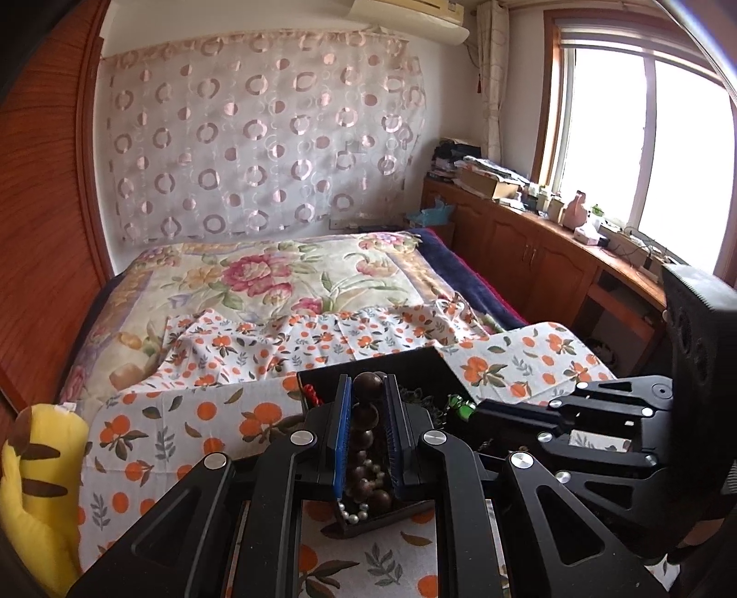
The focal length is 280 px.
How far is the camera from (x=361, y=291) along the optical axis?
942 millimetres

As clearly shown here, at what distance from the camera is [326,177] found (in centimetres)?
180.3

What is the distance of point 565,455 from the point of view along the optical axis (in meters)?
0.096

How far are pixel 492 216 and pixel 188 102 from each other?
6.711 feet

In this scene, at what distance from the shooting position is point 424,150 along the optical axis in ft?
6.224

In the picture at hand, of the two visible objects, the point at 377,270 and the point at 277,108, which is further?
the point at 277,108

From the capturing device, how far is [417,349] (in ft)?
0.823

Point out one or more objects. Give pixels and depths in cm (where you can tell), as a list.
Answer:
- wooden cabinet (530,249): 130.7 cm
- yellow plush toy (32,479)
- brown wooden bead bracelet (363,422)
- floral quilt (275,277): 97.9 cm

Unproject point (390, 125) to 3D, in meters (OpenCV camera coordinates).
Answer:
(0.160, -1.336, 1.693)

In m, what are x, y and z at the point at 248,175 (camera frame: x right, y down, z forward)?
(-0.783, -0.905, 1.595)

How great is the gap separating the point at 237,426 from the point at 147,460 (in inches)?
4.02

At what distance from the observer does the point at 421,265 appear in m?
1.170

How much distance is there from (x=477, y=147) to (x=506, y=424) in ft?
7.260

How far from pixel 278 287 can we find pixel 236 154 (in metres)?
1.219

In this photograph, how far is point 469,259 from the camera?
1.788 m

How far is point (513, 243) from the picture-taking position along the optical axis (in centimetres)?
141.3

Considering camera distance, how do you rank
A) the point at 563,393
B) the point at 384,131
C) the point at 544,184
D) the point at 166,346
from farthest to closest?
the point at 384,131 > the point at 544,184 > the point at 166,346 > the point at 563,393

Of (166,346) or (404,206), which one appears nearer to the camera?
(166,346)
